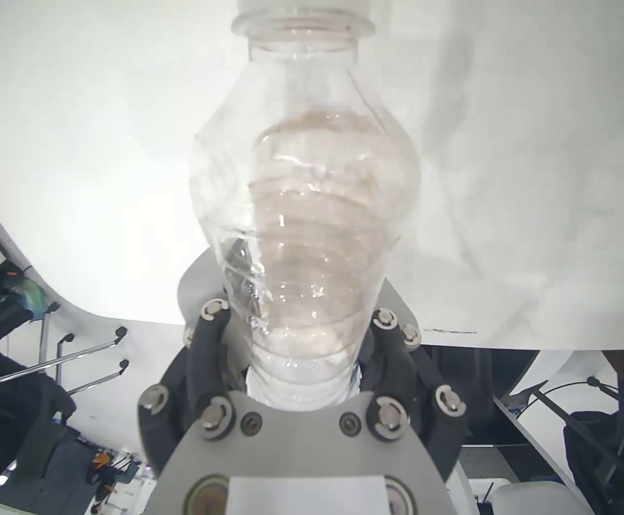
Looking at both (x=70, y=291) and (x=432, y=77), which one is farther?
(x=70, y=291)

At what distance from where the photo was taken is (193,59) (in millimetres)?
92

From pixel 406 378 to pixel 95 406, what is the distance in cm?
343.4

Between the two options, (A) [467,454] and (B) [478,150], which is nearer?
(B) [478,150]

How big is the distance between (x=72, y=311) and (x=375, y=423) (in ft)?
6.382

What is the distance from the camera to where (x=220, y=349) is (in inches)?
3.28

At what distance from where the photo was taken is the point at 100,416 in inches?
93.72

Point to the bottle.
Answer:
[301,194]

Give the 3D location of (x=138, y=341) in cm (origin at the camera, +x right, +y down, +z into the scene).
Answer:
(-104.6, 50.6, 141.9)

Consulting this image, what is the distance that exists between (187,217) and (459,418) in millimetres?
157

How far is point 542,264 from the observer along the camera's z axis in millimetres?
125

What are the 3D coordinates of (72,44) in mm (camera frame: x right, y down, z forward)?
(-107, -99, 92)

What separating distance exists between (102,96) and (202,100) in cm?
5.4

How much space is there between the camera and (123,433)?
2.608 metres

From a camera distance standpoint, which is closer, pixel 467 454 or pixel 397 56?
pixel 397 56

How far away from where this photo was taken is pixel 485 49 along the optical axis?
0.078 metres

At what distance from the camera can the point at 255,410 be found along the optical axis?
0.062m

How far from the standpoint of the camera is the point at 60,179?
0.447ft
